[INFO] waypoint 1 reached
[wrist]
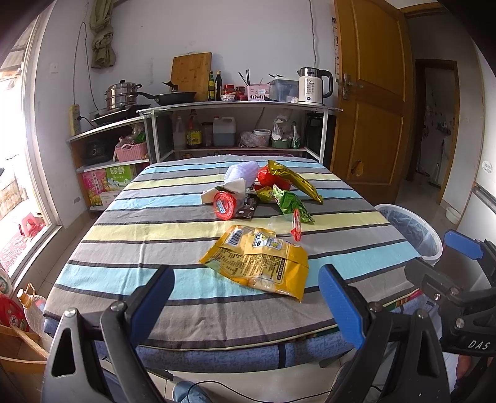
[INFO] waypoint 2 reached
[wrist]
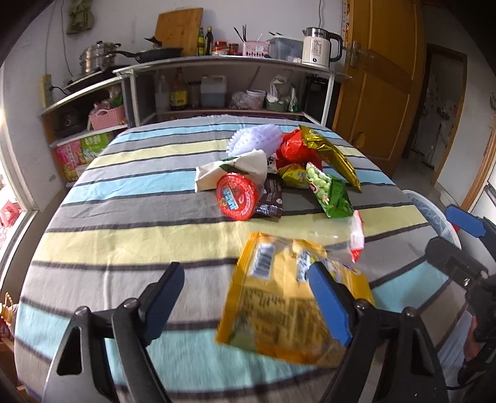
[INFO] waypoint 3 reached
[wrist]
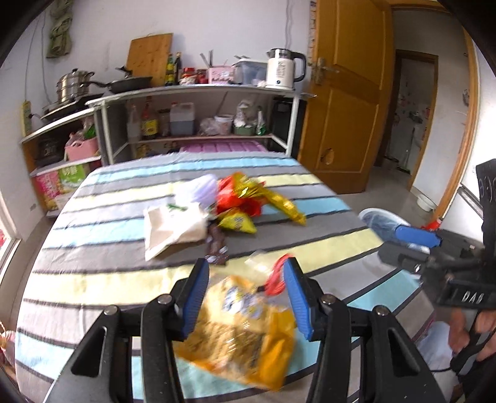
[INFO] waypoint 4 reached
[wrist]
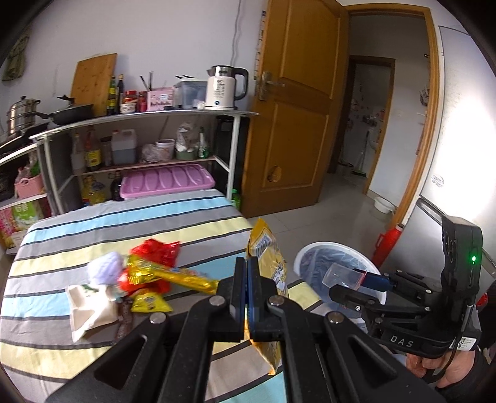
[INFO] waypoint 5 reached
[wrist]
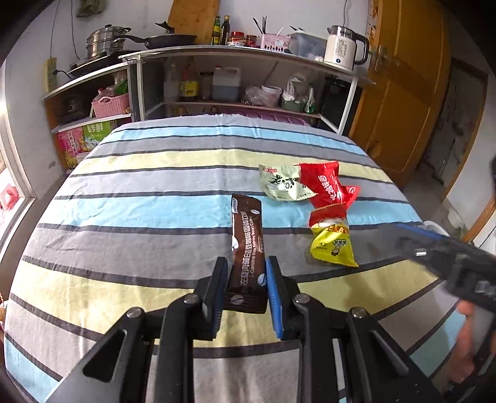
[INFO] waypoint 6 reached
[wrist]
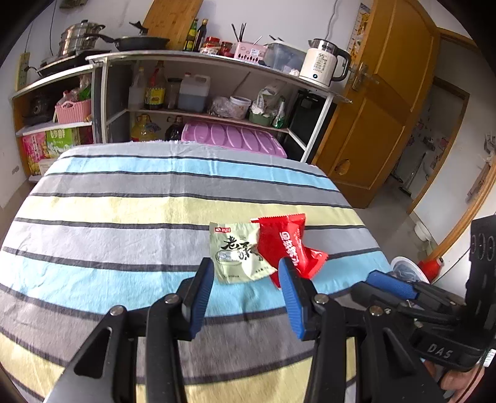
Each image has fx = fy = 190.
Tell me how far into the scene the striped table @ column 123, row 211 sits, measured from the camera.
0.194 meters

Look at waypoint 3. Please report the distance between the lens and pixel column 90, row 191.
0.320 meters

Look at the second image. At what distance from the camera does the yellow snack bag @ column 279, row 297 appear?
0.128 meters

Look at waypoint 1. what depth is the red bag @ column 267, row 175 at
0.330 meters

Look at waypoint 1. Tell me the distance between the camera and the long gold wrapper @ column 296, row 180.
0.340 meters

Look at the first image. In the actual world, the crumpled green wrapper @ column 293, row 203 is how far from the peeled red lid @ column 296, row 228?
0.067 meters

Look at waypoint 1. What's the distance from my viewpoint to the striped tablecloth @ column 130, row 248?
0.243 meters

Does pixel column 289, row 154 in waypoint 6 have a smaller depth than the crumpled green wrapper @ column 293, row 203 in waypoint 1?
no

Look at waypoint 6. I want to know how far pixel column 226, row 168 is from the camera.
0.316 meters

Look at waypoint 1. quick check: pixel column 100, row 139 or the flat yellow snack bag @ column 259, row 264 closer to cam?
the flat yellow snack bag @ column 259, row 264

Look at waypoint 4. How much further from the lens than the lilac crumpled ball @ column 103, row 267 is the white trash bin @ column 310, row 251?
0.260 meters

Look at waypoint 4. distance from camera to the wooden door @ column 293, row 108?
1.073 meters

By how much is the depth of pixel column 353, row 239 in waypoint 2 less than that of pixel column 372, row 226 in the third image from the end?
1.414 meters

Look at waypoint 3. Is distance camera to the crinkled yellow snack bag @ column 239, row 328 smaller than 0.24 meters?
yes

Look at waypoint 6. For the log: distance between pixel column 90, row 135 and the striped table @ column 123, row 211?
0.794 meters

